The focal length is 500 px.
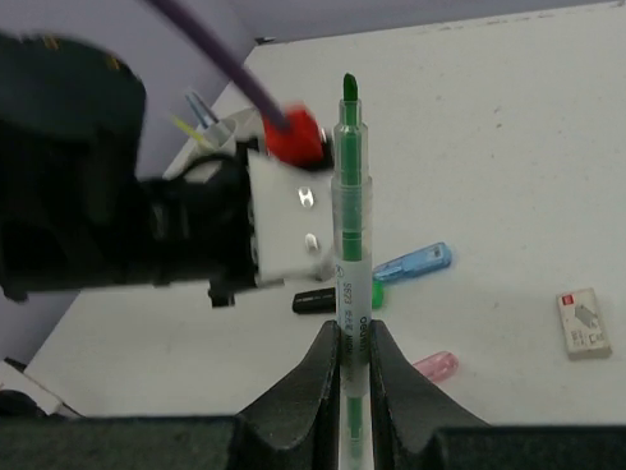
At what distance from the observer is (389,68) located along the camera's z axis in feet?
2.443

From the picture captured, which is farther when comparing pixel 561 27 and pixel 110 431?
pixel 561 27

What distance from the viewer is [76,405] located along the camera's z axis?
0.662 metres

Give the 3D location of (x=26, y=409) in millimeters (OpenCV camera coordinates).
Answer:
(-288, 176, 522)

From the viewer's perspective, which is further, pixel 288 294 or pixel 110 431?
pixel 288 294

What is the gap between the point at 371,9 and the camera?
2.770 feet

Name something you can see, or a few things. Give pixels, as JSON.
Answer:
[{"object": "clear green pen", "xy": [349, 202]}]

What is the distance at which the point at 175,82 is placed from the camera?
37.26 inches

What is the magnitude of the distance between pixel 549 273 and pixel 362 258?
0.367 m

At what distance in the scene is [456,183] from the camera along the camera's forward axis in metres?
0.552

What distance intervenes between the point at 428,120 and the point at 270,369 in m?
0.360

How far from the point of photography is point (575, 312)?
38.6 centimetres

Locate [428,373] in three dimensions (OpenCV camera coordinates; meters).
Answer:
(0.101, 0.121, 0.426)

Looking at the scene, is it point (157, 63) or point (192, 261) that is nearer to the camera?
point (192, 261)

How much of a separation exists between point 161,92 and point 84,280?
0.756m

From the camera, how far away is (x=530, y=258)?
1.480ft

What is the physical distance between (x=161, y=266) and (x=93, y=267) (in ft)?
0.102

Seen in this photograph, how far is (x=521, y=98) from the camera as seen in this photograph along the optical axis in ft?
1.884
